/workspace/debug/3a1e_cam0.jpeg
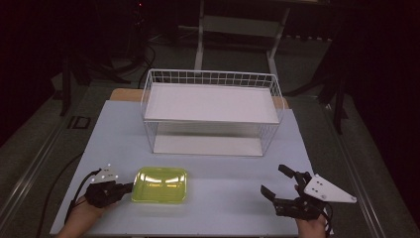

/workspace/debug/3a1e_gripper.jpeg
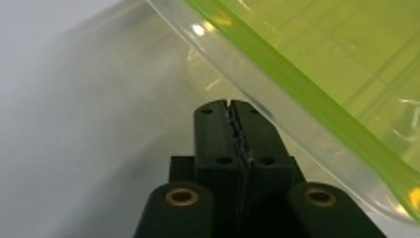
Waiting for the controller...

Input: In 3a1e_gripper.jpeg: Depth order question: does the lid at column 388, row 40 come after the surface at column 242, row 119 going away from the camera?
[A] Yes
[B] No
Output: [A]
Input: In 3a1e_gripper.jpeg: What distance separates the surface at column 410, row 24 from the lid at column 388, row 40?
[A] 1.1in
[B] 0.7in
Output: [B]
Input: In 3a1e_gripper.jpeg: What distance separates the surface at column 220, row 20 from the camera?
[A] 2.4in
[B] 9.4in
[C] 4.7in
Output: [C]
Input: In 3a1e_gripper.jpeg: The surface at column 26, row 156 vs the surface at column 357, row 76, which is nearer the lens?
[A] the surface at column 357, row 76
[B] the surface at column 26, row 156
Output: [B]
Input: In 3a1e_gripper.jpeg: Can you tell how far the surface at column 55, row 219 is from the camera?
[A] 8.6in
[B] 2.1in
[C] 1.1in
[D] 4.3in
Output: [D]
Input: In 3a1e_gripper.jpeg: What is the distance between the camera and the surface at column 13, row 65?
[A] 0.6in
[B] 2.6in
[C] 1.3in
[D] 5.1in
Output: [D]
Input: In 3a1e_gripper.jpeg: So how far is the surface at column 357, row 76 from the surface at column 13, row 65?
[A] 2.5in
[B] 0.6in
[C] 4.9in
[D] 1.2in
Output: [C]
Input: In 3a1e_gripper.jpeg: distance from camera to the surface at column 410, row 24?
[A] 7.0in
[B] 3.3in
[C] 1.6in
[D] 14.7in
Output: [A]
